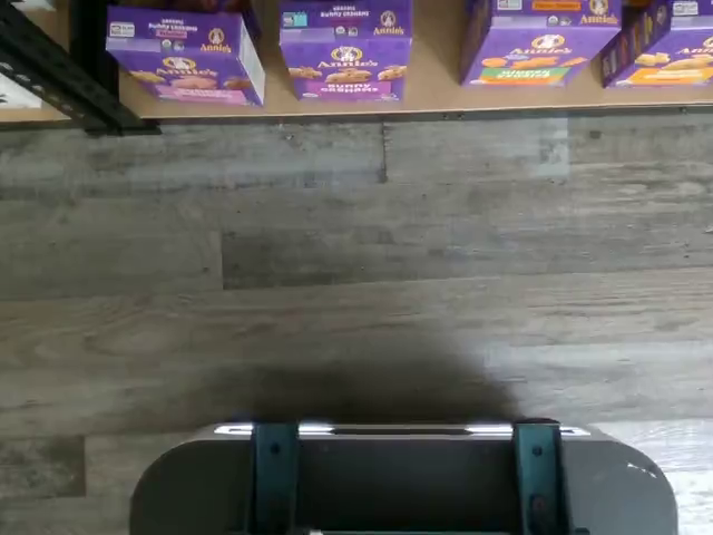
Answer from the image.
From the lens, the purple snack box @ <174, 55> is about 70.5 cm away.
